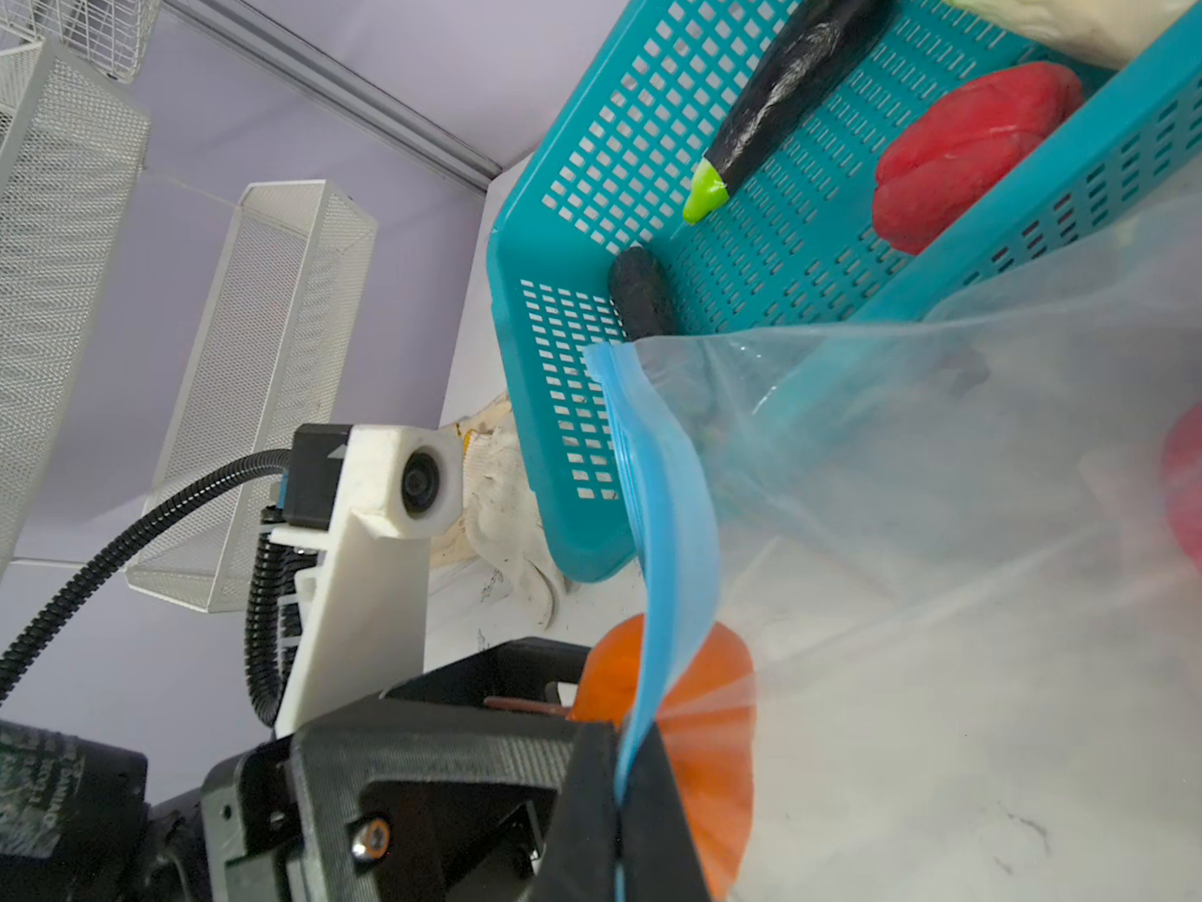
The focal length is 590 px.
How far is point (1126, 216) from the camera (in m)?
0.22
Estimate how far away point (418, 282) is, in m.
0.69
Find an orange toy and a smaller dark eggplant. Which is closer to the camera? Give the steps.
Orange toy: pixel (706, 719), depth ≈ 10.8 cm
Smaller dark eggplant: pixel (834, 28), depth ≈ 30.7 cm
Compare the depths: 10.8 < 30.7
Answer: orange toy
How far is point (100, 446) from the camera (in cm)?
49.2
